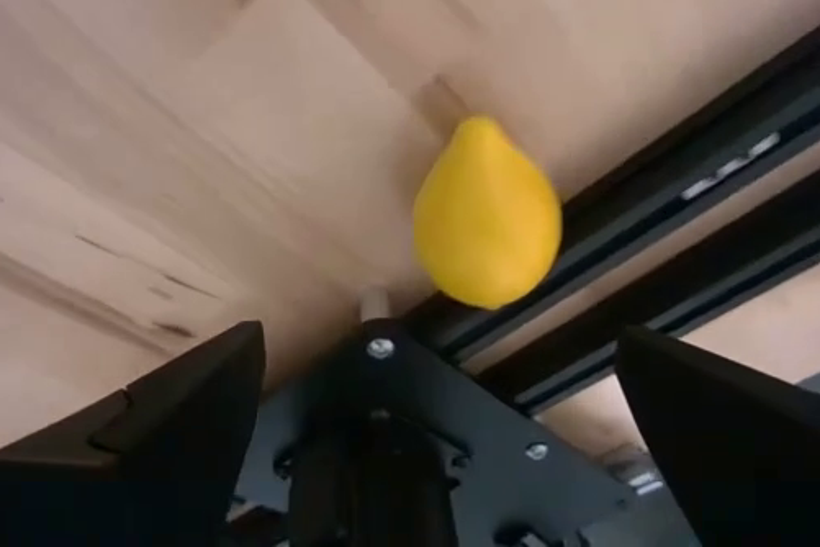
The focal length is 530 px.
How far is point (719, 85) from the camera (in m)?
0.166
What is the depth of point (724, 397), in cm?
7.9
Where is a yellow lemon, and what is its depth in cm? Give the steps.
Pixel: (488, 212)
Edge pixels: (433, 168), (537, 281)
Size in pixels = √((537 − 433)² + (281 − 168)²) = 154 px
Actual size ≈ 4.5 cm
Depth = focal length × actual size ÷ size in pixels = 530 × 4.5 ÷ 154 = 15.5 cm
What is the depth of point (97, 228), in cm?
17.7
